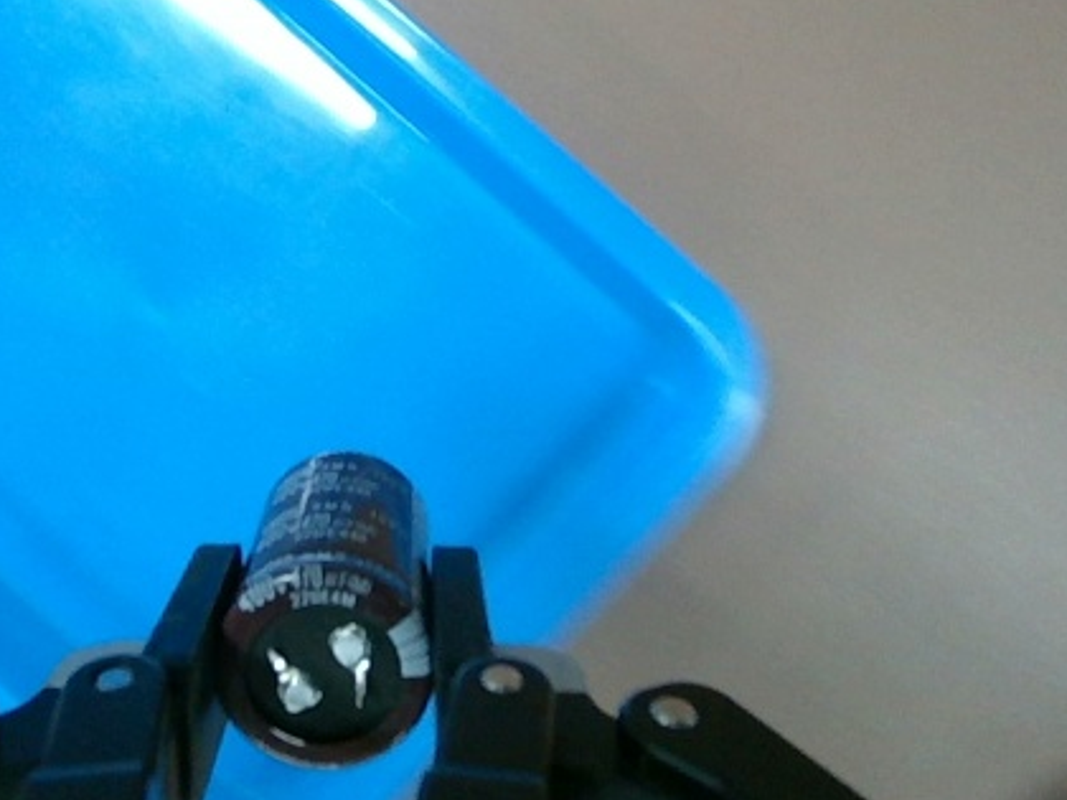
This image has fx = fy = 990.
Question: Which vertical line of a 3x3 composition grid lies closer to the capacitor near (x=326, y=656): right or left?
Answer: left

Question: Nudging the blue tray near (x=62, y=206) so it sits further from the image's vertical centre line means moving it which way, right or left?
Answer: left

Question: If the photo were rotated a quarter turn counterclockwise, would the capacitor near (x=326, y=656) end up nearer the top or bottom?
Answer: bottom

